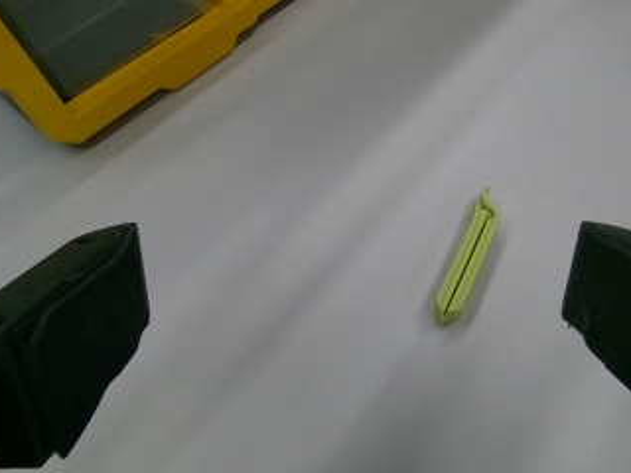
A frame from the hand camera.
Does this frame include the yellow-green clip? -> yes
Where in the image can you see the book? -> I can't spot any book.
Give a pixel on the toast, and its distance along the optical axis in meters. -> I don't see the toast anywhere in the frame.
